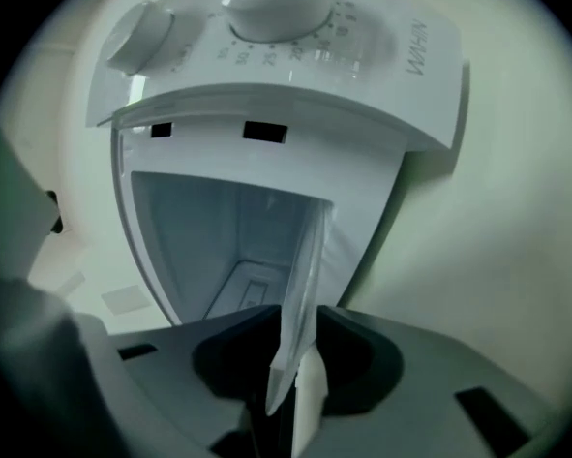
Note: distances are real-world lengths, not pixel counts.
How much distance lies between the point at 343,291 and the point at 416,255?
6.4 cm

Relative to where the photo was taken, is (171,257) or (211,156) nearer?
(211,156)

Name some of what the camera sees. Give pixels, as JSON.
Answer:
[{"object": "clear glass turntable plate", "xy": [302, 267]}]

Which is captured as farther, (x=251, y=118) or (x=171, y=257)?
(x=171, y=257)

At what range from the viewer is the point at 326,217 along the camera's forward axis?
0.105m

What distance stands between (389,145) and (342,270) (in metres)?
0.084

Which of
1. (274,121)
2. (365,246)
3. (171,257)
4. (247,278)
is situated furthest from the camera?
(247,278)

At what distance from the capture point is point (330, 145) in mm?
66

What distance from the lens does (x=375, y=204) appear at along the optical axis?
0.075m

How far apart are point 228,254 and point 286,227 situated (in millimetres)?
164

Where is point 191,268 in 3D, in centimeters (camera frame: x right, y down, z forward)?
(-15.7, 6.4, 21.5)

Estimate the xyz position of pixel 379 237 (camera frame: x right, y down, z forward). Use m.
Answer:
(0.075, 0.007, 0.103)

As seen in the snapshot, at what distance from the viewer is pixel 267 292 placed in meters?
0.372

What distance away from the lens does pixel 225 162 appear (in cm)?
7.8

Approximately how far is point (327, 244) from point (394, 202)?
61mm

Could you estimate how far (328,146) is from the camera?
0.066 meters

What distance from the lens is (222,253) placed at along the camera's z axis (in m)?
0.320

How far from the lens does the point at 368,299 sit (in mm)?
102
